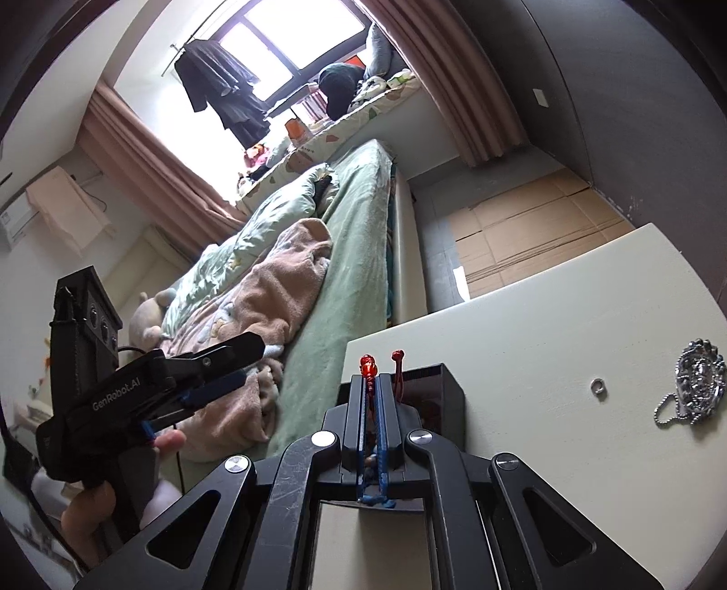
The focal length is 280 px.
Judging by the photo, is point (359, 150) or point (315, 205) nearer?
point (315, 205)

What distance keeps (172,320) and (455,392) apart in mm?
1401

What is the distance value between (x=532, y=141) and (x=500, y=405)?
170.3 centimetres

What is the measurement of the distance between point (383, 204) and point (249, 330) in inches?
24.04

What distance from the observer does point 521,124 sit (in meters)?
1.174

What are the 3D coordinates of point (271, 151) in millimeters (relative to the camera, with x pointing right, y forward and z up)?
(-814, 2001, 1374)

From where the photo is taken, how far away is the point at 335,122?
4.586ft

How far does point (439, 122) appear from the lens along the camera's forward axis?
130.2 cm

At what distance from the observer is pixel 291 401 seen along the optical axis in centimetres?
37.7

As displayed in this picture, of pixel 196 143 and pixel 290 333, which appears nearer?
pixel 290 333

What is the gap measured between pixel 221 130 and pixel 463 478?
278.5 cm

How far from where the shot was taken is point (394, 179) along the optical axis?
1.212 m

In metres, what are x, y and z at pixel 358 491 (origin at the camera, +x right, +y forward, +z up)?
(-0.003, 0.069, -0.052)

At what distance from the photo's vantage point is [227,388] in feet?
0.708

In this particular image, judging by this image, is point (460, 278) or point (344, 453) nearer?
point (344, 453)

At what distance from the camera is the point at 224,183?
6.102 ft

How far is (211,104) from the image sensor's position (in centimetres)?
140.7

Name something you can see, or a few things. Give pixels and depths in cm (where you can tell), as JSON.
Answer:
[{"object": "box", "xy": [448, 400], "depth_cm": 19.9}, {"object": "pendant", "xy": [700, 376]}, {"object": "small ring", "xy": [600, 385]}, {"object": "table", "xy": [567, 317], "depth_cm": 21.9}]
